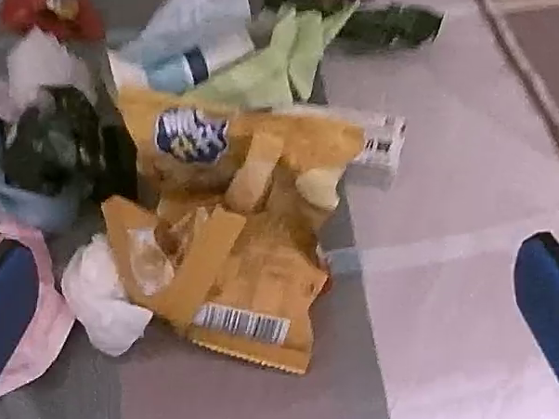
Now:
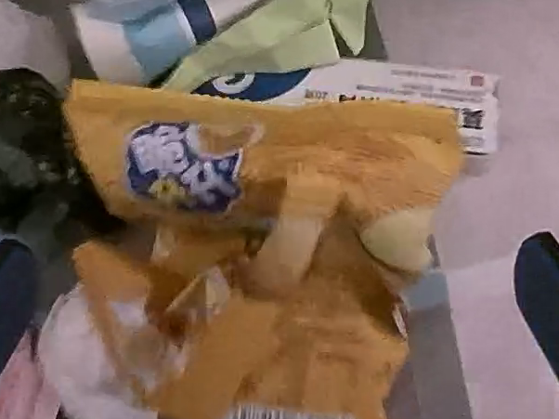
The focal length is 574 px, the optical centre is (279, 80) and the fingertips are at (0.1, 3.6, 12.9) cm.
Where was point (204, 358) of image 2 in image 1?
[188, 272]
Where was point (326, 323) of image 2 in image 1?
[271, 253]
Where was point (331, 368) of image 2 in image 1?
[273, 282]
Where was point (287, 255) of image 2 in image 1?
[250, 182]
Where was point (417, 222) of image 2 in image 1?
[329, 176]
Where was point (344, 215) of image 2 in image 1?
[285, 168]
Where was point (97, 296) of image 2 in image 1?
[119, 229]
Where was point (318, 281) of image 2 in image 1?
[267, 220]
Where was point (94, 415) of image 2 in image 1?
[105, 315]
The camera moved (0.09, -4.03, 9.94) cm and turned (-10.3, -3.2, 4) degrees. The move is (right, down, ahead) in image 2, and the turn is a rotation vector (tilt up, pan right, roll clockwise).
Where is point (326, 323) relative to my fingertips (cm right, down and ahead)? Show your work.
Match in image 1: (271, 253)
Lens distortion: large, but it has little effect on this depth
With the camera's turn undone = (271, 253) rotated by (10.3, 3.2, -4) degrees = (311, 144)
Disparity in y = 144 - 323 = -179 px
Pixels from centre = 144 - 80 = 64 px
Depth = (focal length * move down - pixels from centre * move ahead) / disparity = (574 * (-4.03) - 64 * 9.94) / (-179) = (-2313.22 - 636.16) / (-179) = -2949.38 / (-179) = 16.5 cm
Right of the camera ~ 1.4 cm
Down from the camera ~ 7.5 cm
Offset = (right, down, depth) - fingertips = (1.4, 7.5, 16.5) - (0.1, 3.6, 12.9) = (1.3, 3.9, 3.6) cm
Between the fingers? no
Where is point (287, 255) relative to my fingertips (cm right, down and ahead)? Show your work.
Match in image 1: (250, 182)
Lens distortion: small
With the camera's turn undone = (250, 182) rotated by (10.3, 3.2, -4) degrees = (286, 78)
Disparity in y = 78 - 255 = -177 px
Pixels from centre = 78 - 80 = -2 px
Depth = (focal length * move down - pixels from centre * move ahead) / disparity = (574 * (-4.03) - (-2) * 9.94) / (-177) = (-2313.22 - (-19.88)) / (-177) = -2293.34 / (-177) = 13.0 cm
Right of the camera ~ 0.2 cm
Down from the camera ~ 4.1 cm
Offset = (right, down, depth) - fingertips = (0.2, 4.1, 13.0) - (0.1, 3.6, 12.9) = (0.1, 0.5, 0.1) cm
Between the fingers? yes
